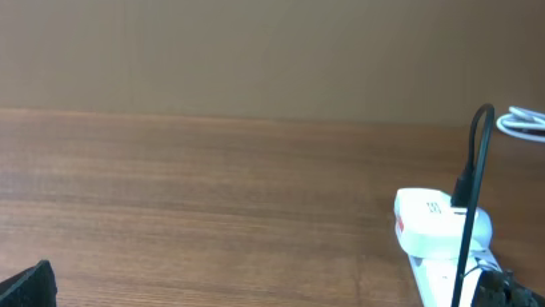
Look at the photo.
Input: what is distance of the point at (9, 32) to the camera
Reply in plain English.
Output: 59.3 cm, roughly.
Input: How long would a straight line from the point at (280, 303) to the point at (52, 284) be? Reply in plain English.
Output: My estimate is 26.1 cm.
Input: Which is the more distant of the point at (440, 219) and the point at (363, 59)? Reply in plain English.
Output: The point at (363, 59) is further away.
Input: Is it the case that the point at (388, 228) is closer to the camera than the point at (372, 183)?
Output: yes
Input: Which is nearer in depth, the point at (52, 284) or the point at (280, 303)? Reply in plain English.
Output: The point at (52, 284), it seems.
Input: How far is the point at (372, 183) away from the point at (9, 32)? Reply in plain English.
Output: Around 53.5 cm.
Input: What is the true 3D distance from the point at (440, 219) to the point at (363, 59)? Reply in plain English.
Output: Just about 31.2 cm.
